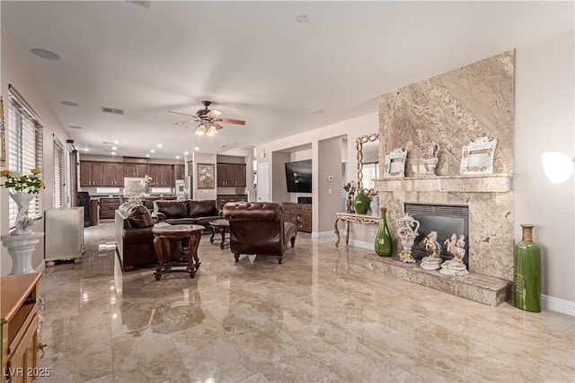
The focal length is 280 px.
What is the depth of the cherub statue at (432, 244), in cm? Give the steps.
Opposite edges: (431, 231), (439, 258)
Real span ≈ 35.8 cm
Span in the image = √((439 − 431)² + (258 − 231)²) = 28 px
Distance from the camera = focal length × real span / span in the image = 280 × 35.8 / 28 = 358.0 cm
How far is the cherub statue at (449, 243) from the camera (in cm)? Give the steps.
Opposite edges: (455, 233), (452, 258)
Real span ≈ 30.1 cm
Span in the image = √((455 − 452)² + (258 − 233)²) = 25 px
Distance from the camera = focal length × real span / span in the image = 280 × 30.1 / 25 = 337.1 cm
